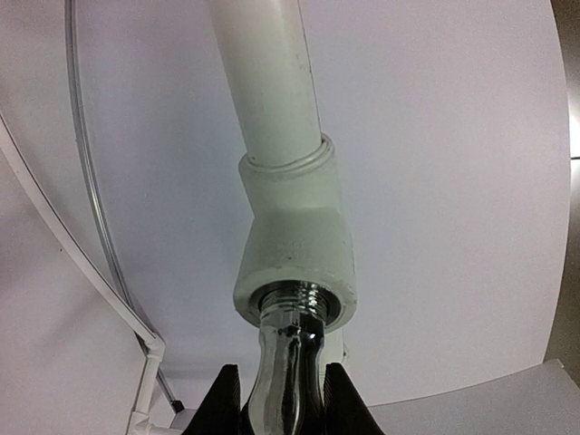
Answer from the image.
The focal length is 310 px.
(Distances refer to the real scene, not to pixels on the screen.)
As the crow flies, the spot at pixel column 179, row 343 to the spot at pixel column 373, row 182 is 49 centimeters.
The z-distance from the camera to the spot at pixel column 373, row 182 is 47 centimeters.
From the viewpoint of this photo, the spot at pixel column 529, row 293 is 50 centimeters away.
The spot at pixel column 55, row 255 has a depth from the camera of 37 centimeters.
Comparing the spot at pixel column 476, row 72 and the spot at pixel column 554, row 250, the smaller distance from the camera belongs to the spot at pixel column 476, row 72.
Compared with the spot at pixel column 473, row 77, the spot at pixel column 179, row 343 is farther from the lens by 18 centimeters.
The actual distance between the spot at pixel column 554, row 250 and the spot at pixel column 529, row 293 is close to 10 centimeters.
